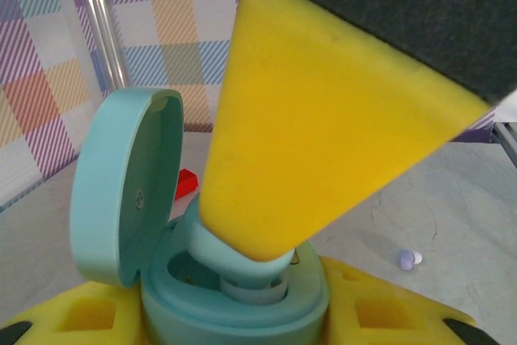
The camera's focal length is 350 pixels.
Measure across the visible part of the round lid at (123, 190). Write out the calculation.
Physical span ~ 3.5 cm
Endpoints: (105, 282), (144, 89)
Apparent span = sqrt((144 - 105)**2 + (282 - 89)**2) = 197 px
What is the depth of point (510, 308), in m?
0.295
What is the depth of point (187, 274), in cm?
7.0
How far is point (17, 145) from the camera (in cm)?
58.4
